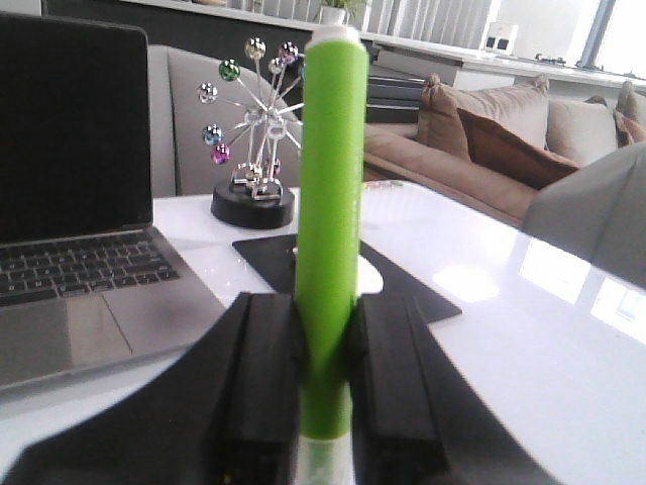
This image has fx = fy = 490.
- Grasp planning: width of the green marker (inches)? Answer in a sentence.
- The real width of the green marker is roughly 0.5 inches.
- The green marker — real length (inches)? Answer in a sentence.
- The longest measurement of the green marker is around 3.6 inches.
